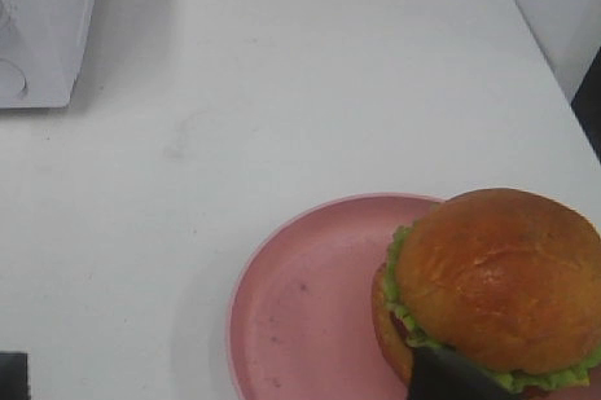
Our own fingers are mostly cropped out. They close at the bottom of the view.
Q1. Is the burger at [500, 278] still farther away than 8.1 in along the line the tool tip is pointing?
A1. no

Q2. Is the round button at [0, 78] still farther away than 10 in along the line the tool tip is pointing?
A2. yes

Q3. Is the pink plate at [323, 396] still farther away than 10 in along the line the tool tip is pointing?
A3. no

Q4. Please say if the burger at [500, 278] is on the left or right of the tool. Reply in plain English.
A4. Relative to my fingers, the burger at [500, 278] is on my right.

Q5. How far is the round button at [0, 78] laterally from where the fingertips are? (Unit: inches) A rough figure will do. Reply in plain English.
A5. The horizontal offset in the image from the tool tip to the round button at [0, 78] is 6 in to the left.

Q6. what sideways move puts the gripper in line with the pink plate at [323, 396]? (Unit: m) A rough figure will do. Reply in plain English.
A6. The lateral shift required before the jaws line up with the pink plate at [323, 396] is 0.06 m to the right.

